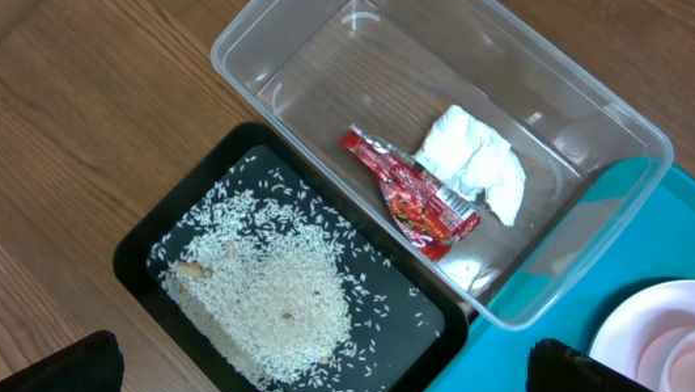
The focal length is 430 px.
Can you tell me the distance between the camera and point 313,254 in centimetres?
39.7

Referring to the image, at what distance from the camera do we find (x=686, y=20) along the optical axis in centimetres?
44.2

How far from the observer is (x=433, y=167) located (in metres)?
0.380

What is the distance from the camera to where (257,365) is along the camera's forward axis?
0.380 metres

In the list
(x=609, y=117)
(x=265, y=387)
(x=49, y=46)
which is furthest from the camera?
(x=49, y=46)

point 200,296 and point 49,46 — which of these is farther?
point 49,46

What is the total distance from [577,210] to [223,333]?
337 millimetres

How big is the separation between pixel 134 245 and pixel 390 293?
9.51 inches

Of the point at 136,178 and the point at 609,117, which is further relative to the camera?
the point at 136,178

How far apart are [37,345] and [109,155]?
7.69 inches

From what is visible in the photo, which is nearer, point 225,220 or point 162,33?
point 225,220

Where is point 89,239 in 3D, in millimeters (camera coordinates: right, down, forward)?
(-254, 43, 403)

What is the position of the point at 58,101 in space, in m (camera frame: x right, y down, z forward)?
(-0.303, -0.099, 0.429)

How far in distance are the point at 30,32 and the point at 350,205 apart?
39.5cm

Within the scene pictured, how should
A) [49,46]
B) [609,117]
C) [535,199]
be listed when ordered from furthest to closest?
1. [49,46]
2. [535,199]
3. [609,117]

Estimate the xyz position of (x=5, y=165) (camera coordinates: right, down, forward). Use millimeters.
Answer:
(-352, -31, 418)

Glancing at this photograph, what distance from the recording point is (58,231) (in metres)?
0.405

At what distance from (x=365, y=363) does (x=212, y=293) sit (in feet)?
0.510

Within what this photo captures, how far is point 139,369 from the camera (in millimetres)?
381

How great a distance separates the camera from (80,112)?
0.427m

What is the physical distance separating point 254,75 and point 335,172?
0.390 ft

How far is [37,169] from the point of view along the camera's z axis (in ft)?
1.367

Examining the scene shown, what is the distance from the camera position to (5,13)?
436 millimetres
